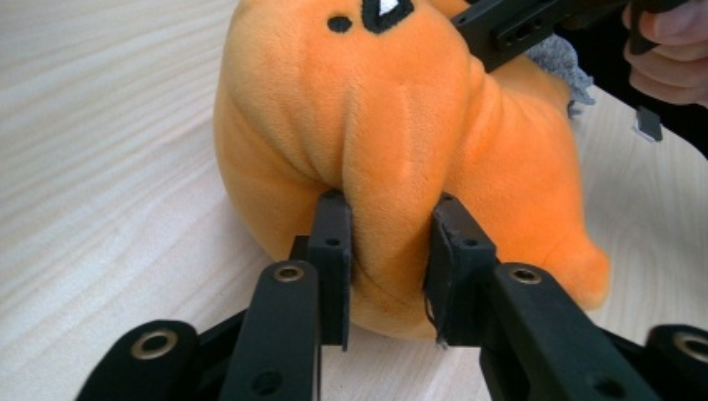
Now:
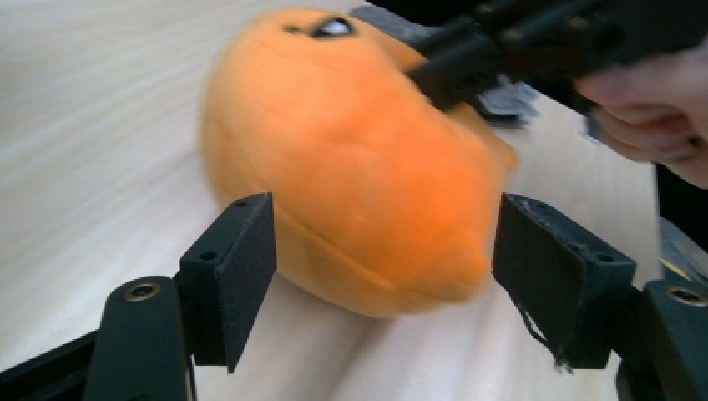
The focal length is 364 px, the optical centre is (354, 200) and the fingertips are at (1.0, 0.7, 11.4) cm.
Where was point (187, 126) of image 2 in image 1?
[208, 86]
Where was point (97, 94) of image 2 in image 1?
[108, 41]
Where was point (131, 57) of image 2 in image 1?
[147, 4]
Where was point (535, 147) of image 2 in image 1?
[586, 140]
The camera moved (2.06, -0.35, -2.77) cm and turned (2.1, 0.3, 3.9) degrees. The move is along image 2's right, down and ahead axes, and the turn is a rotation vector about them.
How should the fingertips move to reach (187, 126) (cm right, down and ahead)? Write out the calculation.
Same point in image 1: (208, 86)
Lens distortion: small
Without the rotation = (208, 86) rotated by (-2.1, -0.3, -3.9) degrees = (200, 110)
Shift in y = 110 − 126 = -16 px
Pixels from centre = 110 − 200 = -90 px
Depth = (focal length × move down − pixels from centre × move ahead) ÷ shift = (364 × (-0.35) − (-90) × (-2.77)) ÷ (-16) = (-127.4 − 249.3) ÷ (-16) = -376.7 ÷ (-16) = 23.5 cm
Right of the camera = (x − centre x) × depth ÷ focal length = (187 − 354) × 23.5 ÷ 364 = -10.8 cm
Down from the camera = (y − centre y) × depth ÷ focal length = (126 − 200) × 23.5 ÷ 364 = -4.8 cm
Offset = (right, down, depth) − fingertips = (-10.8, -4.8, 23.5) − (1.0, 0.7, 11.4) = (-11.8, -5.5, 12.1) cm
Would the fingertips close on that exact spot? no
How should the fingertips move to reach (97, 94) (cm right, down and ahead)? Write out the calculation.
Same point in image 1: (108, 41)
Lens distortion: small
Without the rotation = (108, 41) rotated by (-2.1, -0.3, -3.9) degrees = (99, 73)
Shift in y = 73 − 94 = -21 px
Pixels from centre = 73 − 200 = -127 px
Depth = (focal length × move down − pixels from centre × move ahead) ÷ shift = (364 × (-0.35) − (-127) × (-2.77)) ÷ (-21) = (-127.4 − 351.79) ÷ (-21) = -479.19 ÷ (-21) = 22.8 cm
Right of the camera ≈ -16.3 cm
Down from the camera ≈ -6.7 cm
Offset = (right, down, depth) − fingertips = (-16.3, -6.7, 22.8) − (1.0, 0.7, 11.4) = (-17.3, -7.4, 11.4) cm
Would the fingertips close on that exact spot? no
